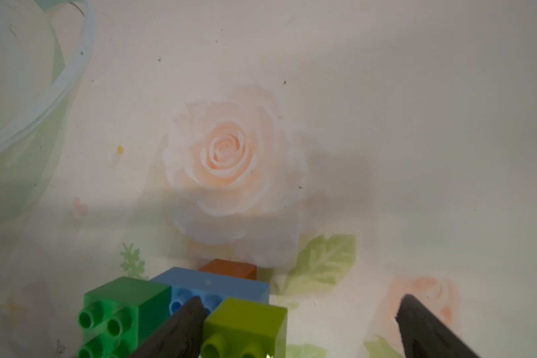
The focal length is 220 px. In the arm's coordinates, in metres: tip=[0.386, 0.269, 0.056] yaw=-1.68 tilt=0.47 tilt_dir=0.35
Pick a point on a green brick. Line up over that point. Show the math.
Green brick: pixel (246, 327)
Where the gripper would land: (319, 259)
Gap right in the image ≈ -0.017 m
Gap up in the image ≈ 0.000 m
Image right, in the arm's axes = (cos(yaw), sin(yaw)) = (cos(-1.68), sin(-1.68)) = (-0.109, -0.994)
Image up, in the arm's axes = (-sin(yaw), cos(yaw)) = (0.994, -0.109)
Move = gap right × image right + gap up × image up = -0.017 × (-0.109, -0.994) + 0.000 × (0.994, -0.109) = (0.002, 0.017) m
New position = tip + move = (0.386, 0.269) + (0.002, 0.017) = (0.388, 0.286) m
Length of the move = √(0.002² + 0.017²) = 0.017 m
Lined up to begin with (within 0.02 m)? 0.017 < 0.02, so yes
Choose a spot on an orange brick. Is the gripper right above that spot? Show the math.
Orange brick: pixel (226, 268)
Where the gripper would land: (319, 259)
Gap right in the image ≈ -0.061 m
Gap up in the image ≈ -0.008 m
Image right, in the arm's axes = (cos(yaw), sin(yaw)) = (cos(-1.68), sin(-1.68)) = (-0.109, -0.994)
Image up, in the arm's axes = (-sin(yaw), cos(yaw)) = (0.994, -0.109)
Move = gap right × image right + gap up × image up = -0.061 × (-0.109, -0.994) + (-0.008) × (0.994, -0.109) = (-0.001, 0.062) m
New position = tip + move = (0.386, 0.269) + (-0.001, 0.062) = (0.385, 0.331) m
Length of the move = √((-0.001)² + 0.062²) = 0.062 m
Lined up (within 0.02 m)? 0.062 ≥ 0.02, so no
